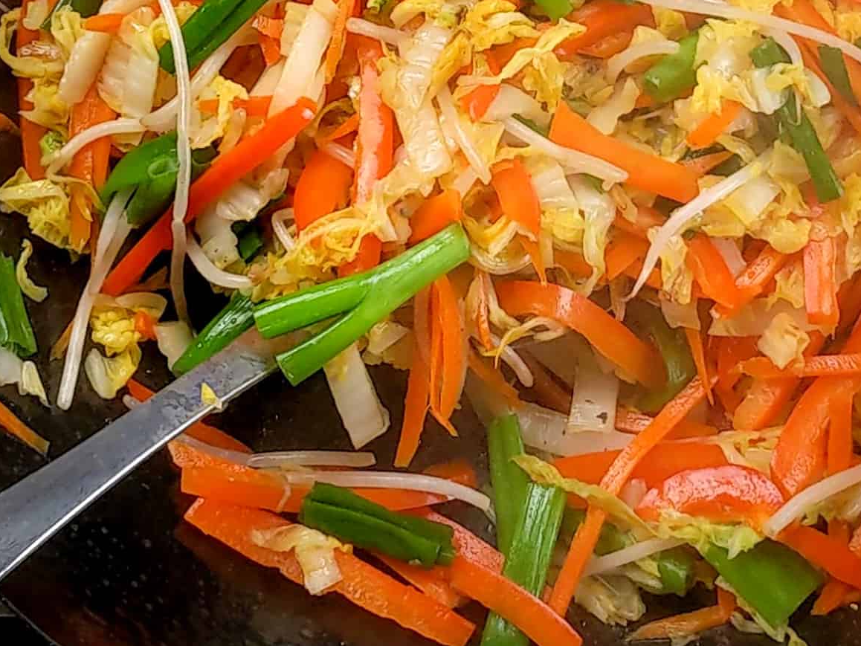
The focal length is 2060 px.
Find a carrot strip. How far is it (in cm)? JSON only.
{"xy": [349, 582], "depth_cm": 48.0}
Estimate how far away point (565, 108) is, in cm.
48.5
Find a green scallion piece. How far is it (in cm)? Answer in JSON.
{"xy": [517, 543], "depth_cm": 48.5}
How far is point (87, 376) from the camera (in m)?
0.497
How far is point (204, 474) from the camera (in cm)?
48.5
